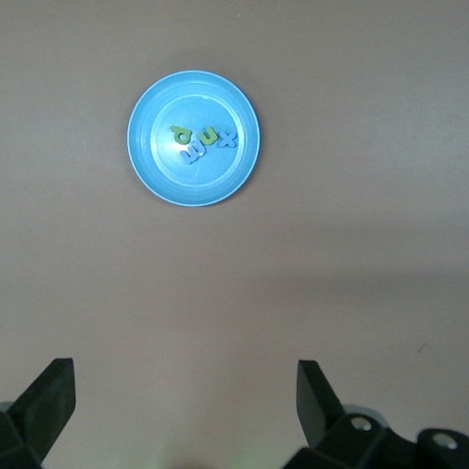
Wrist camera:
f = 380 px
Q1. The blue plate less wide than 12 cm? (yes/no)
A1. no

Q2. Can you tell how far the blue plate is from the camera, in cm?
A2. 58.4 cm

